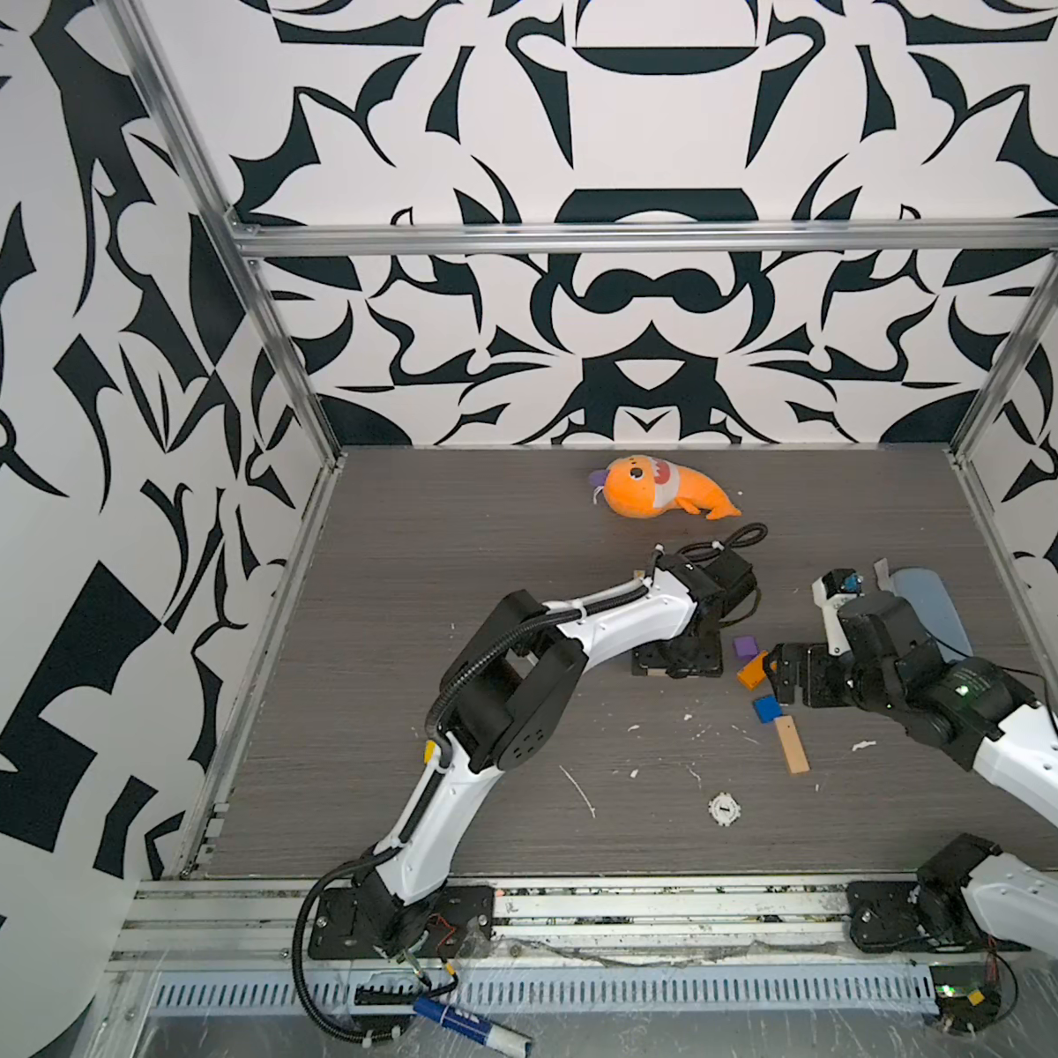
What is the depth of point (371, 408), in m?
1.213
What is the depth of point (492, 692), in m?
0.555
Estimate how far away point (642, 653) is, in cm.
86.5
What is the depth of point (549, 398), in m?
1.204
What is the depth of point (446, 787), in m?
0.585
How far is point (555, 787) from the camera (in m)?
0.854
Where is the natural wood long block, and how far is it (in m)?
(792, 741), 0.883 m
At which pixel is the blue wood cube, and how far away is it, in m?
(768, 710), 0.903 m
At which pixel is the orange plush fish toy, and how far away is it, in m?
(631, 487), 1.066 m
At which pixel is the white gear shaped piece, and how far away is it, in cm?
(724, 808), 83.3 cm
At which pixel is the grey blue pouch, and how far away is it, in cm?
(925, 592), 101.4 cm
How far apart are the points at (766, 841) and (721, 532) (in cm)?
47.9
